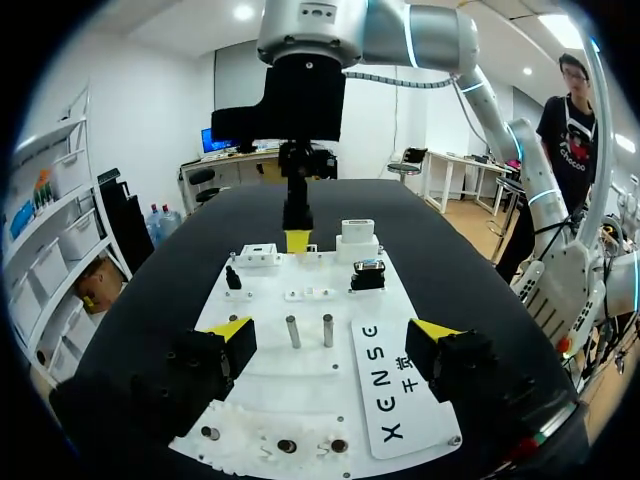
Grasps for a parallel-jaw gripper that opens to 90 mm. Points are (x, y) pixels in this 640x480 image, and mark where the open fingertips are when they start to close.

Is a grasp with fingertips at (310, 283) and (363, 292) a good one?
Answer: No

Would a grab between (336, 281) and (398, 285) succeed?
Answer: Yes

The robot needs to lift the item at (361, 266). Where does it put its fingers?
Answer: [[339, 285], [393, 282]]

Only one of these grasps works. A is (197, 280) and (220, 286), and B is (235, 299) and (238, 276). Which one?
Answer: B

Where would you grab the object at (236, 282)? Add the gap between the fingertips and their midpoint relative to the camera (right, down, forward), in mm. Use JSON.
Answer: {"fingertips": [[217, 286], [256, 287]], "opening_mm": 55, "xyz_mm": [-116, 53, 239]}

